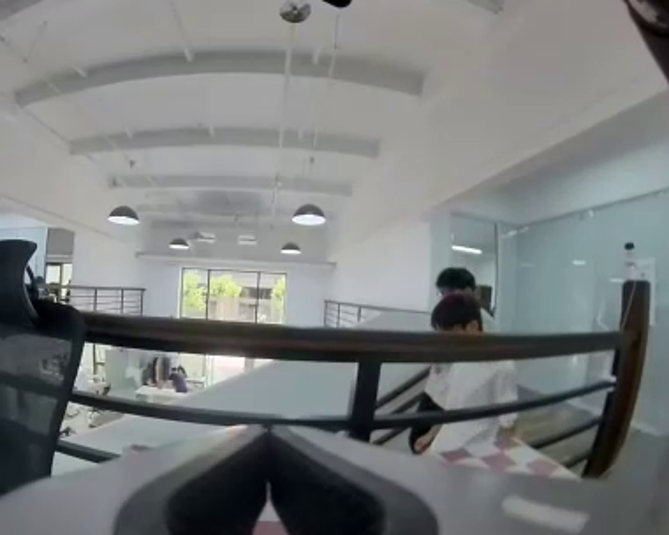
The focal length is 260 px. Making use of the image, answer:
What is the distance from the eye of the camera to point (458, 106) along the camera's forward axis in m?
2.653

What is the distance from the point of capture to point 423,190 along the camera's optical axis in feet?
11.293

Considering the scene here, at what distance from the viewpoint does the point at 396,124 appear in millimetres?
3908

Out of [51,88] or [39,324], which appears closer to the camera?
[39,324]

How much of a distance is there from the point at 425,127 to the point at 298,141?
6.423 feet

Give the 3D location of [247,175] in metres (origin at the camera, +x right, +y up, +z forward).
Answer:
(-1.694, 1.927, 5.114)

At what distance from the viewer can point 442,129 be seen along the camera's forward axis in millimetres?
2973

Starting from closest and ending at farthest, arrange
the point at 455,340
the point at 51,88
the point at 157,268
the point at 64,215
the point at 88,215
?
the point at 455,340
the point at 51,88
the point at 64,215
the point at 88,215
the point at 157,268

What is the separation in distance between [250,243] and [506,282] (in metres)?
4.889

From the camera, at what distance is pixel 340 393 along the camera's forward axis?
1838 millimetres

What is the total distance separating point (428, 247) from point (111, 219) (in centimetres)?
464.3

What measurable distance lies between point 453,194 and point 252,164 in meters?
3.505

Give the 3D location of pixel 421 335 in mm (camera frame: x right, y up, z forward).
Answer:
(218, -162, 654)

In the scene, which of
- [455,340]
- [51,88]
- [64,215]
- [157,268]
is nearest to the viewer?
[455,340]

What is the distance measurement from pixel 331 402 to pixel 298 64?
3469mm

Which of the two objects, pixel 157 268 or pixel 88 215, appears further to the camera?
pixel 157 268

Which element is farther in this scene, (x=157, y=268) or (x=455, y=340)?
(x=157, y=268)

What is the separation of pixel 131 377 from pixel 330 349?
26.039 ft

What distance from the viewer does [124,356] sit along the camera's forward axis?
5557mm

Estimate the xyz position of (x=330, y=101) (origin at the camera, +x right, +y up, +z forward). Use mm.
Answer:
(32, 2242, 3389)

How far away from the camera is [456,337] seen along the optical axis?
0.684 metres

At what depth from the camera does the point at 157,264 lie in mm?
5051

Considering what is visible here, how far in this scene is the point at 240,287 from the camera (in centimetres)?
550.4
